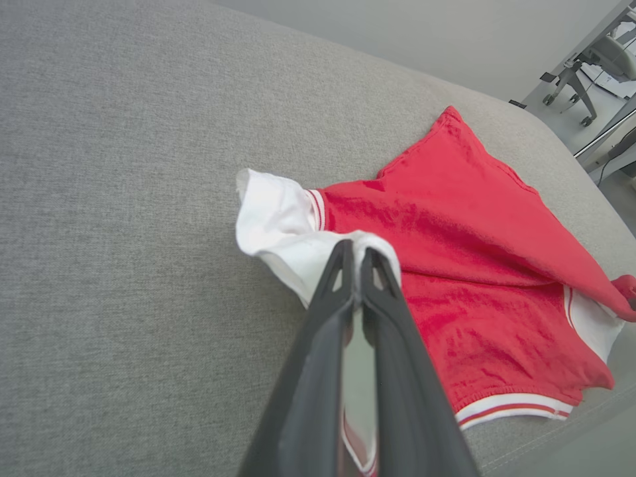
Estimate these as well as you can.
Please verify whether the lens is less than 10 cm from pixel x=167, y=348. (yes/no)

no

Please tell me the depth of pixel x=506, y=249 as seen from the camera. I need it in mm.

260 mm

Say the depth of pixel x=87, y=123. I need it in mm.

211 mm

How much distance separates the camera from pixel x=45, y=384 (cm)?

15.0 cm

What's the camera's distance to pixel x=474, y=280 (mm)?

259 mm

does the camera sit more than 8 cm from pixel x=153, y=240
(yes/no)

yes

